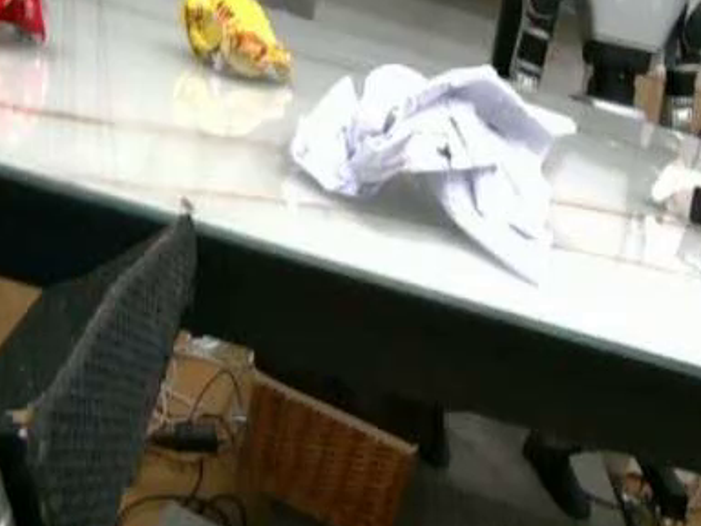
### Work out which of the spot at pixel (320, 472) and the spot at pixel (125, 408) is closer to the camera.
spot at pixel (125, 408)

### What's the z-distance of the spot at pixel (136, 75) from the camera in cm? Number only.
42.0

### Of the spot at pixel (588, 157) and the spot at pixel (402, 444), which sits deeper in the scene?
spot at pixel (402, 444)

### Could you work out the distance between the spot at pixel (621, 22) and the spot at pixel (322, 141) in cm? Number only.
88.8

